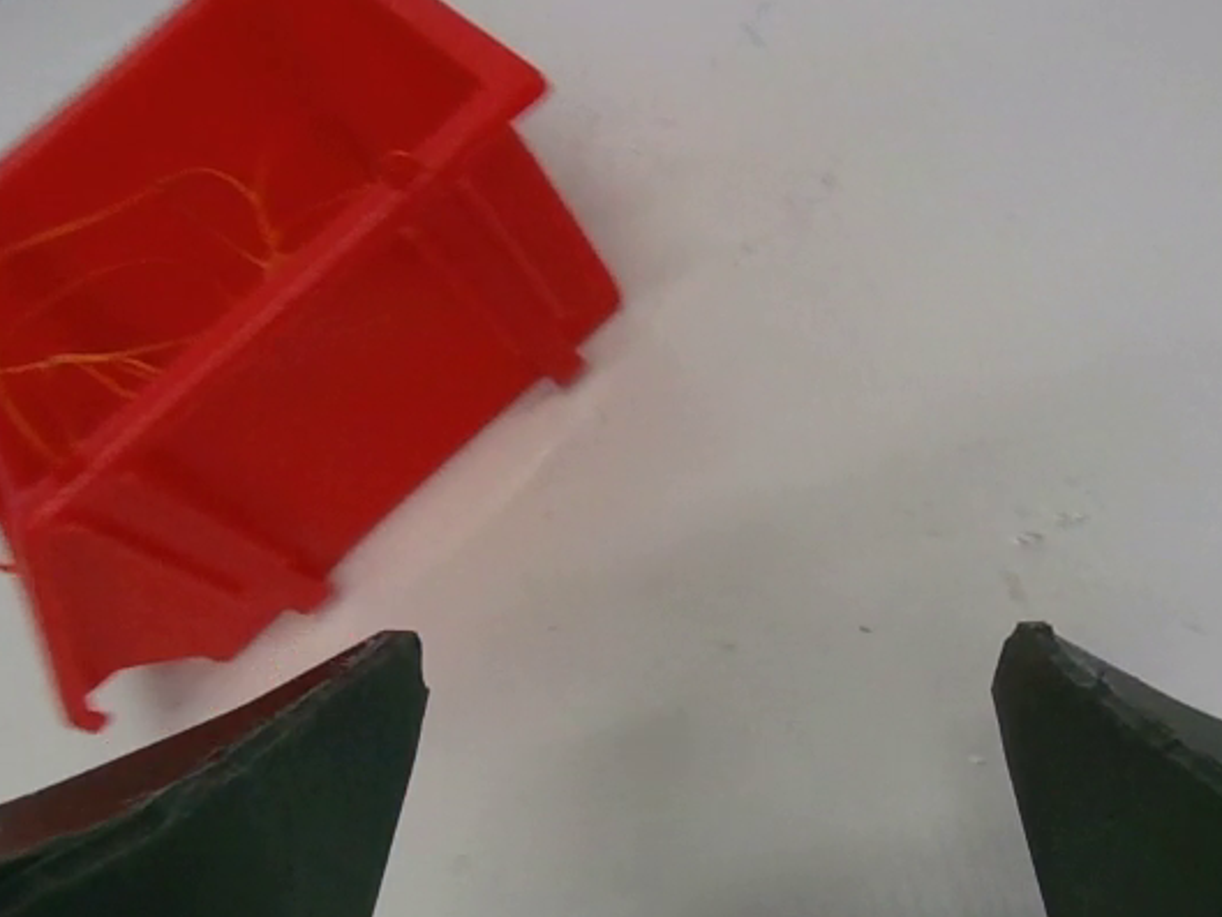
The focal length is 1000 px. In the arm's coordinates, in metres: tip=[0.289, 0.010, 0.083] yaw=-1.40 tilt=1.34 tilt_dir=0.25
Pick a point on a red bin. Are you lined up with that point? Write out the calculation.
Red bin: at (176, 412)
Going straight down, the gripper lands at: (826, 755)
Offset right in the image ≈ -0.117 m
Offset up in the image ≈ 0.065 m
Image right, in the arm's axes = (cos(yaw), sin(yaw)) = (cos(-1.40), sin(-1.40)) = (0.170, -0.985)
Image up, in the arm's axes = (-sin(yaw), cos(yaw)) = (0.985, 0.170)
Move = offset right × image right + offset up × image up = -0.117 × (0.170, -0.985) + 0.065 × (0.985, 0.170) = (0.044, 0.126) m
Target = tip + move = (0.289, 0.010) + (0.044, 0.126) = (0.333, 0.136) m
Distance to move = √(0.044² + 0.126²) = 0.133 m
Lined up (within 0.02 m)? 0.133 ≥ 0.02, so no
